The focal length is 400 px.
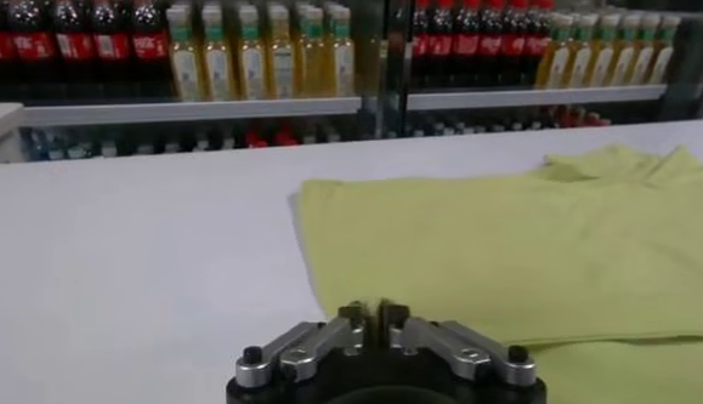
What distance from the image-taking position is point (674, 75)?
1226 mm

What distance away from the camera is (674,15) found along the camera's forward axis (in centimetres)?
119.1

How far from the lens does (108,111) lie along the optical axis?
857 mm

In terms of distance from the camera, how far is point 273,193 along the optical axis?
38.9cm

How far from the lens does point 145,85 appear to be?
88.5 centimetres

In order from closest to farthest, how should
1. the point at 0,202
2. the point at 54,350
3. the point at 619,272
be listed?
the point at 54,350, the point at 619,272, the point at 0,202

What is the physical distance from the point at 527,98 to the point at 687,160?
0.705m

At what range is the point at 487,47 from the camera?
3.465 ft

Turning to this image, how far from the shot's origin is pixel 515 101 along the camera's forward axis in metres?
1.123

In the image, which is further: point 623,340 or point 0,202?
point 0,202

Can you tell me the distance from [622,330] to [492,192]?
18.7 cm

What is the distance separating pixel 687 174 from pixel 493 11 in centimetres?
73.6

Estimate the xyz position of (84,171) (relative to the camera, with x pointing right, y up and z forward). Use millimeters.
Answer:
(-280, 32, 415)

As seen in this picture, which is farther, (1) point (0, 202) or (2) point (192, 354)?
(1) point (0, 202)

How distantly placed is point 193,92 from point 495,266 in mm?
825

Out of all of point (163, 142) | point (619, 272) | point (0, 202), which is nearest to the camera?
point (619, 272)

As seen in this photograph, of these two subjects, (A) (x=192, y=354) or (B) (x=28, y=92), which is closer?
(A) (x=192, y=354)

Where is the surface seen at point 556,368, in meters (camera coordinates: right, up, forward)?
(0.119, -0.096, 0.227)

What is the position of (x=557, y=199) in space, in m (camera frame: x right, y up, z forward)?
(0.206, 0.002, 0.396)

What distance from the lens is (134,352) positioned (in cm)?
21.4

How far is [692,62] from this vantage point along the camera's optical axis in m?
1.176

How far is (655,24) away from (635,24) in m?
0.067

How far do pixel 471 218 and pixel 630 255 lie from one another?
127mm
